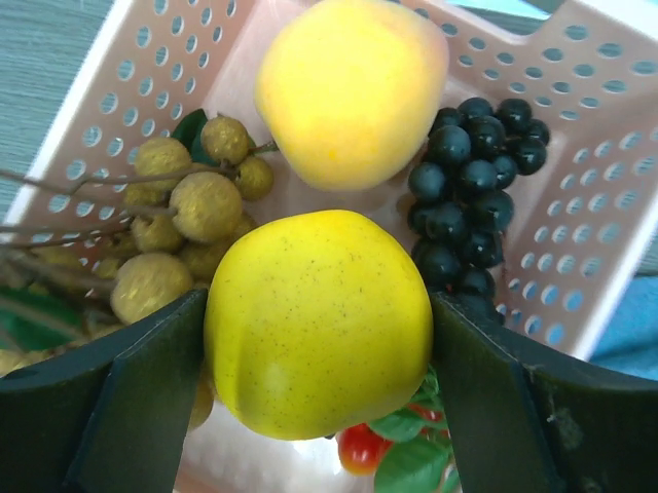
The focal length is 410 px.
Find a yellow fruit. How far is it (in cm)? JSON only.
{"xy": [319, 328], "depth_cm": 10.8}
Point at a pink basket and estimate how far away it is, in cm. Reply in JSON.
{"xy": [166, 59], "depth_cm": 18.3}
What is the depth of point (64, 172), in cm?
15.8
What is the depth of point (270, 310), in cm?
11.0
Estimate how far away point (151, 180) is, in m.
0.160
